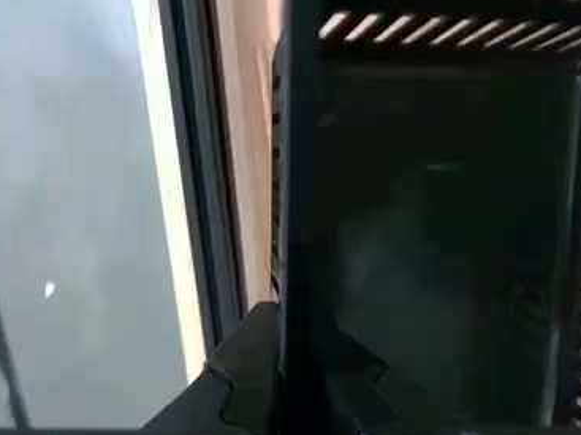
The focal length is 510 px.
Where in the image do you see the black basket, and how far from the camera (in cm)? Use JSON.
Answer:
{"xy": [475, 219], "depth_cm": 19.9}

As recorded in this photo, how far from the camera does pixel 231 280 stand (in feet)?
0.89

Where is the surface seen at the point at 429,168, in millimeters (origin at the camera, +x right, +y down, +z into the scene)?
(50, -18, 192)

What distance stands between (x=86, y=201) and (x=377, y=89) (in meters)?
1.40

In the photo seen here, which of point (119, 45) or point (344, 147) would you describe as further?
point (119, 45)

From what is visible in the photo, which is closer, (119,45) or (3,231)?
(119,45)

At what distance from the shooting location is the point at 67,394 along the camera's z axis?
5.668 ft

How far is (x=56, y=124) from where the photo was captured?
4.570 feet

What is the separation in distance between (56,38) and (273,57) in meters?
1.30

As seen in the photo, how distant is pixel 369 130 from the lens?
0.19 metres

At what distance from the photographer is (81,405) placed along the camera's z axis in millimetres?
1719

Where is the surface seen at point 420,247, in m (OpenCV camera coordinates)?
(0.048, 0.011, 0.195)

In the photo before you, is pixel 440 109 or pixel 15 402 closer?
pixel 440 109

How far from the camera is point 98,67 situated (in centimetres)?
129.4

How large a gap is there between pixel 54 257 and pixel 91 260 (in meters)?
0.15

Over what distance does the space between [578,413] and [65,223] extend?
1.51 m

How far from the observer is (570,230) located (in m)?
0.21

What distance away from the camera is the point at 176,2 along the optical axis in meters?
0.24
